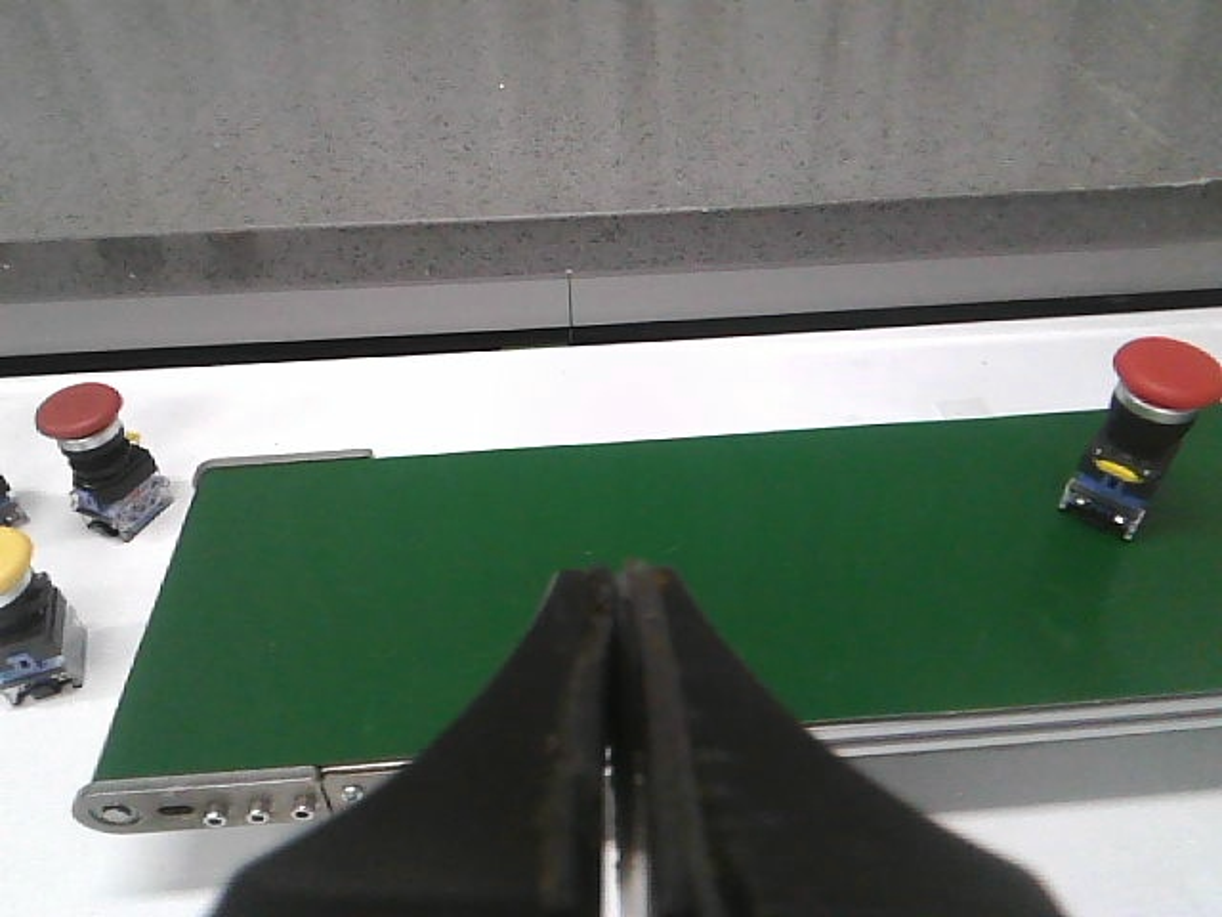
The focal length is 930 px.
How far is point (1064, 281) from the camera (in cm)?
60.3
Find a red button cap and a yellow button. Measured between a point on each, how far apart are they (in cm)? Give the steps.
Red button cap: at (79, 411), depth ≈ 44.4 cm
Yellow button: at (14, 543), depth ≈ 38.2 cm
Gap across the image ≈ 5.4 cm
Depth gap = 44.4 − 38.2 = 6.2 cm
Straight-line distance = √(gap across the image² + depth gap²) = √(5.4² + 6.2²) = 8.2 cm
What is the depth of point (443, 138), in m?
0.61
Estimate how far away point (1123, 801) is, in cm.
36.7
